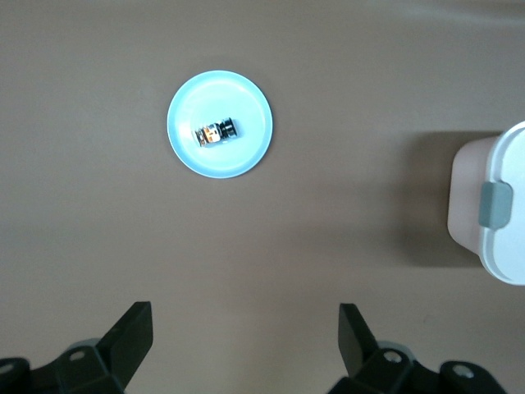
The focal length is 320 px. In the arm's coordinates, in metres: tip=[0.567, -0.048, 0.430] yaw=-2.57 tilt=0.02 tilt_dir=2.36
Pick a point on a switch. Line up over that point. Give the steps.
Switch: pixel (217, 132)
Going straight down, the gripper lands at: (259, 208)
Offset right in the picture ≈ -0.067 m
Offset up in the picture ≈ 0.137 m
Picture right, in the arm's axes = (cos(yaw), sin(yaw)) = (cos(-2.57), sin(-2.57)) = (-0.841, -0.541)
Picture up, in the arm's axes = (-sin(yaw), cos(yaw)) = (0.541, -0.841)
Move = offset right × picture right + offset up × picture up = -0.067 × (-0.841, -0.541) + 0.137 × (0.541, -0.841) = (0.130, -0.079) m
New position = tip + move = (0.567, -0.048) + (0.130, -0.079) = (0.697, -0.127) m
Length of the move = √(0.130² + (-0.079)²) = 0.152 m
Lined up before moving (within 0.02 m)? 0.152 ≥ 0.02, so no
